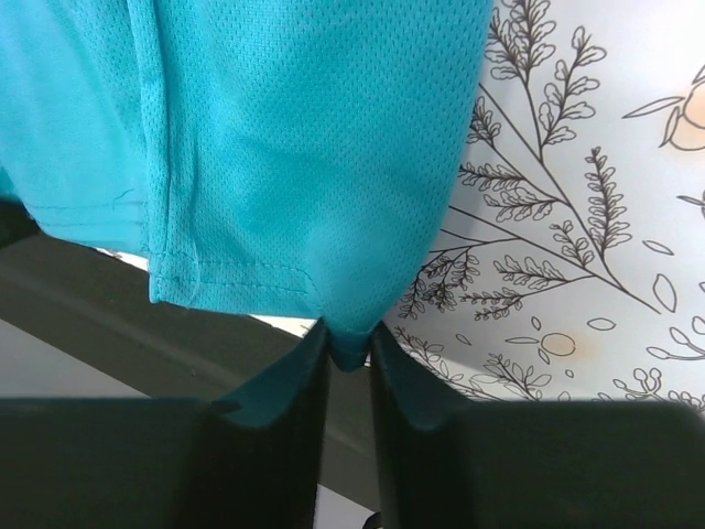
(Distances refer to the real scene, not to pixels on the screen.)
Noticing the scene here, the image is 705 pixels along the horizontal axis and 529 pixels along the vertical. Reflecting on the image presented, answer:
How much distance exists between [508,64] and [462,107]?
1.2 centimetres

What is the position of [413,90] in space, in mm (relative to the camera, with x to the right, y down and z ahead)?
(13, -38, 93)

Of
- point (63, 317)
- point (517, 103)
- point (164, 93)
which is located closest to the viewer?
point (517, 103)

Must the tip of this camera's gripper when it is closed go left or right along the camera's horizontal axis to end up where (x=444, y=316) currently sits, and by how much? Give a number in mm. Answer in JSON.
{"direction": "right", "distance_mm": 30}

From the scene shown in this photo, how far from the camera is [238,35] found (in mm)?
97

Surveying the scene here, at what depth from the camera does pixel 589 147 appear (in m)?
0.091

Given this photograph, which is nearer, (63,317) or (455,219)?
(455,219)

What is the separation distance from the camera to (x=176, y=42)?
0.108m

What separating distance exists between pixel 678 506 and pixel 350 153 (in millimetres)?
92

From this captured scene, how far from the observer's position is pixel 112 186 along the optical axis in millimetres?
149

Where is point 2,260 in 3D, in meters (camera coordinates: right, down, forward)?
(-0.211, -0.005, 0.257)

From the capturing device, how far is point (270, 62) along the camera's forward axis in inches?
3.85

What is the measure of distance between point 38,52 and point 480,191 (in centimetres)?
13.7

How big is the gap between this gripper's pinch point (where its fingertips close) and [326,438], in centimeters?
9.3

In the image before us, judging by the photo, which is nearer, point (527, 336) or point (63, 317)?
point (527, 336)

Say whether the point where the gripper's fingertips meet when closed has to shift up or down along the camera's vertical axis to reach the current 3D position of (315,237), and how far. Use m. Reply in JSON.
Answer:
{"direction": "up", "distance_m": 0.028}

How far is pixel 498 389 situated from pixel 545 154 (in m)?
0.082

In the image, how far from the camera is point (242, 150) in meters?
0.117

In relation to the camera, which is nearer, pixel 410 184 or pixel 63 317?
pixel 410 184

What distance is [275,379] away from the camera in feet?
0.296

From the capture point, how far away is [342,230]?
11.8 cm

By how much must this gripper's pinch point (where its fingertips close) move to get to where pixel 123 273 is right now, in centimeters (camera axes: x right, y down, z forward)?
(-10.8, -1.7, 5.5)

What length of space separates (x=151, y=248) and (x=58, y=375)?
0.936ft

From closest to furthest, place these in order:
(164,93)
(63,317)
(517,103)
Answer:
(517,103), (164,93), (63,317)

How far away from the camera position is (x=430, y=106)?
94 millimetres

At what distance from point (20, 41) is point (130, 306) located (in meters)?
0.128

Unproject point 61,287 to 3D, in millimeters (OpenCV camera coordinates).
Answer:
(-166, 10, 243)
